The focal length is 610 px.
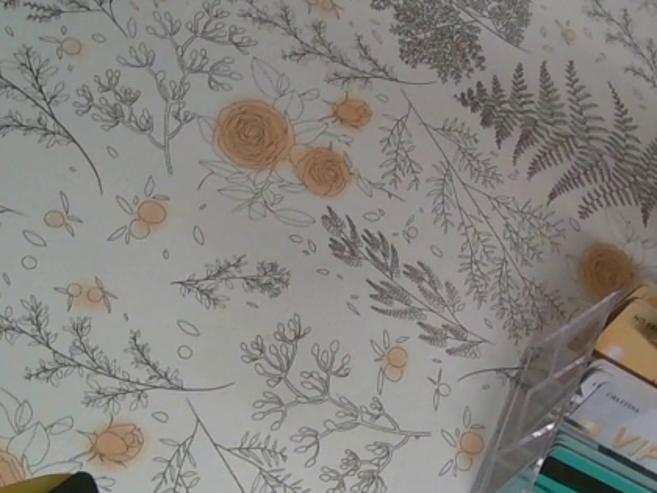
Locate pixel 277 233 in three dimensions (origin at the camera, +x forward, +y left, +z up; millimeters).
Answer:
(312, 25, 6)

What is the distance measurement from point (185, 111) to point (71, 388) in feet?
0.47

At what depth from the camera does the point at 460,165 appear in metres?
0.34

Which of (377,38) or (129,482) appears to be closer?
(129,482)

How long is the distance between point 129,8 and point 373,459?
0.26 metres

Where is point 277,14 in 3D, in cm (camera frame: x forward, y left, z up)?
(34.7, 2.7, 12.8)

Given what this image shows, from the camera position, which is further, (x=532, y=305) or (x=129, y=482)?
(x=532, y=305)

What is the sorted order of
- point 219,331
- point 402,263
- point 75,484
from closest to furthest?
point 75,484
point 219,331
point 402,263

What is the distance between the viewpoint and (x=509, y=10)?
1.249 feet

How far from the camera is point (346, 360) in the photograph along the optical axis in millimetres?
300

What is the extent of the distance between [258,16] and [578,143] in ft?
0.66

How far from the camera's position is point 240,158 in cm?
31.9

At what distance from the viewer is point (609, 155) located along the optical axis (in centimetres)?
36.6

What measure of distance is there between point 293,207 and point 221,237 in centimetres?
3.9

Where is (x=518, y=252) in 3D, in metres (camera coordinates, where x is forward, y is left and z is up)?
(0.335, -0.107, -0.003)

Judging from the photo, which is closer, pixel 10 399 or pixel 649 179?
pixel 10 399

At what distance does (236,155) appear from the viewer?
0.32 meters

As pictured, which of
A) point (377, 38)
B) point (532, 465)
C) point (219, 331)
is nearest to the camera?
point (532, 465)

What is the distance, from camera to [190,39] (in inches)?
13.08

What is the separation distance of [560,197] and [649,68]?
0.12 metres

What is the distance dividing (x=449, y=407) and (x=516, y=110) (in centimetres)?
18.2

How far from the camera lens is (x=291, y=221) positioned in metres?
0.32

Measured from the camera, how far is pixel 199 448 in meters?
0.28
